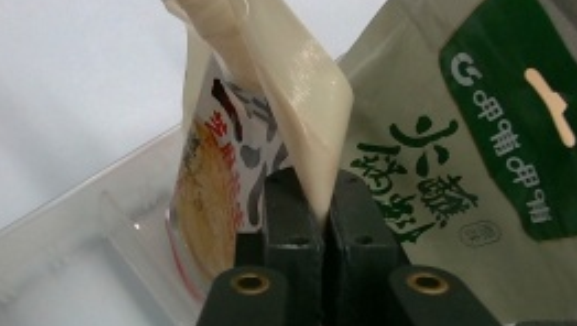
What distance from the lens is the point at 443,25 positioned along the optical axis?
16.0 cm

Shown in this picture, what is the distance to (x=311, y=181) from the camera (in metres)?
0.090

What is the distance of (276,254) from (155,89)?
0.686ft

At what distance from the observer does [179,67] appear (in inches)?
10.80

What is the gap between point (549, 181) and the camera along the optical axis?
0.478 ft

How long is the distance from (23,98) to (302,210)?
209 mm

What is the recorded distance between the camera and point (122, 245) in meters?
0.231

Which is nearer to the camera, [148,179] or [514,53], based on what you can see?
[514,53]

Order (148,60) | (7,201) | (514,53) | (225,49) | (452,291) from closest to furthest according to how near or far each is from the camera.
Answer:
(452,291) < (225,49) < (514,53) < (7,201) < (148,60)

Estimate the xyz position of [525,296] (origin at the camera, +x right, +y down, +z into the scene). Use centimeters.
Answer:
(8.3, 4.7, 16.9)

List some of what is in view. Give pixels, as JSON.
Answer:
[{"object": "pouch", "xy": [243, 157]}]

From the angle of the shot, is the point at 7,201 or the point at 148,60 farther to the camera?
the point at 148,60

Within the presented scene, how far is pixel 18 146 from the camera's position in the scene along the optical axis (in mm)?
231

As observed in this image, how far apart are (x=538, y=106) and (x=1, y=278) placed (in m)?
0.223

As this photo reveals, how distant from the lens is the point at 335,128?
0.296 feet

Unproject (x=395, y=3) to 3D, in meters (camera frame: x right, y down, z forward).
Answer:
(0.039, -0.058, 0.177)

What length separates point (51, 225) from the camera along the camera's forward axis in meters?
0.223
